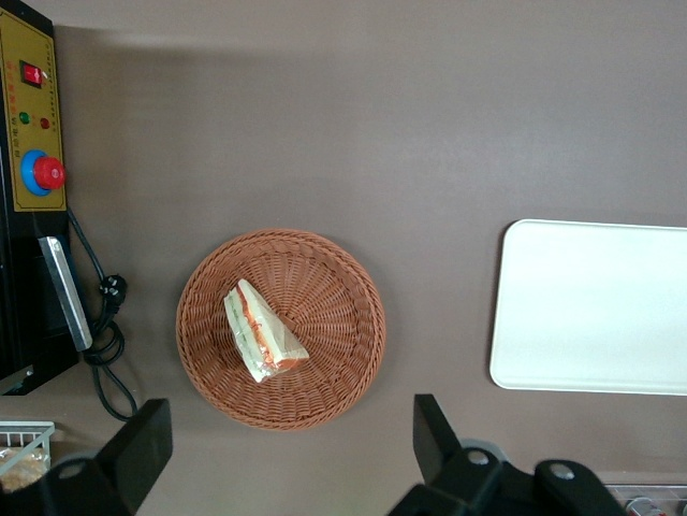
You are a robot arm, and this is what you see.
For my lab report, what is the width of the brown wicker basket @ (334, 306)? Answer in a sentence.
The real-world width of the brown wicker basket @ (334, 306) is close to 290 millimetres.
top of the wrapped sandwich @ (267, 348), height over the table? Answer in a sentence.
The top of the wrapped sandwich @ (267, 348) is 127 millimetres above the table.
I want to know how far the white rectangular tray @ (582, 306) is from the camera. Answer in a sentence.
The range from the camera to the white rectangular tray @ (582, 306) is 642 millimetres.
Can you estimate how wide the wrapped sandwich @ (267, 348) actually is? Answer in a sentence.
A grasp on the wrapped sandwich @ (267, 348) requires a jaw opening of about 67 millimetres.
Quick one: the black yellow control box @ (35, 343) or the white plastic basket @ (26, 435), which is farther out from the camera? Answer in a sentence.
Depth comparison of the white plastic basket @ (26, 435) and the black yellow control box @ (35, 343): the farther is the white plastic basket.
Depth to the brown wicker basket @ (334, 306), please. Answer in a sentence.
The distance between the lens and the brown wicker basket @ (334, 306) is 621 millimetres.
